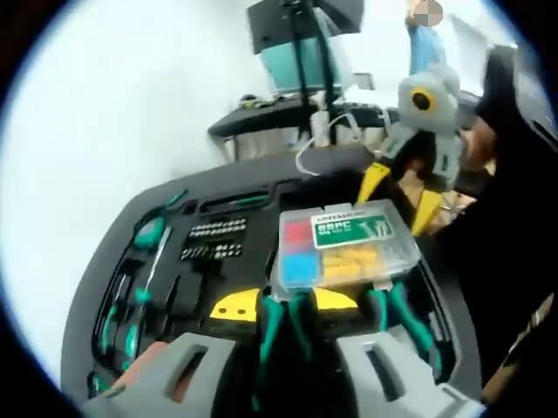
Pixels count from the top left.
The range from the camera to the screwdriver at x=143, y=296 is 14.2 cm.
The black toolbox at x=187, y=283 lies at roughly 15.6 cm from the camera.
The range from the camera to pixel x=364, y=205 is 16.4 cm.
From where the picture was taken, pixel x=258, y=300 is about 8.9 cm away.
